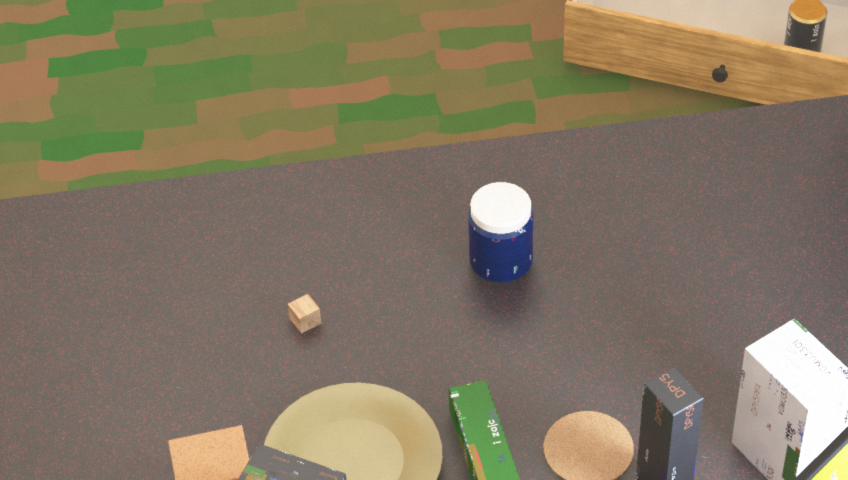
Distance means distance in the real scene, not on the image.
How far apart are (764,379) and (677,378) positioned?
0.104 m

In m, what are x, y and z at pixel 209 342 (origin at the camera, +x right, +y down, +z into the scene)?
(-0.246, 0.118, 2.297)

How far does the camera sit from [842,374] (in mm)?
2030

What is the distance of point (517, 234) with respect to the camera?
228.0 cm

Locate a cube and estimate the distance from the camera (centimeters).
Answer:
(304, 313), 228.6 centimeters

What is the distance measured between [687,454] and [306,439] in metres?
0.424

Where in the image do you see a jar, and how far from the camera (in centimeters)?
(500, 232), 227.3 centimeters

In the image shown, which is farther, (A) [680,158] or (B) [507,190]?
(A) [680,158]

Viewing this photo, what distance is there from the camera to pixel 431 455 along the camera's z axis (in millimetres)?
2168

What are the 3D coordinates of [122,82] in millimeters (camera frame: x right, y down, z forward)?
(-541, -283, 3591)

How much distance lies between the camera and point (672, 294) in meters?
2.322

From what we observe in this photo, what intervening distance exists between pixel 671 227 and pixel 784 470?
1.286 ft

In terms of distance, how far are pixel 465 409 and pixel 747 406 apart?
302mm

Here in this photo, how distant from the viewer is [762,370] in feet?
6.714

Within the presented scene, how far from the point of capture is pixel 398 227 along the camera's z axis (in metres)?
2.404

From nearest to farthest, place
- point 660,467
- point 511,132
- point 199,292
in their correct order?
point 660,467 < point 199,292 < point 511,132

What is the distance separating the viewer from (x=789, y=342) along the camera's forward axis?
6.754 ft

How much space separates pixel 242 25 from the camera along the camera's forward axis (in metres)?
3.680

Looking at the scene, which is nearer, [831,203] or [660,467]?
[660,467]
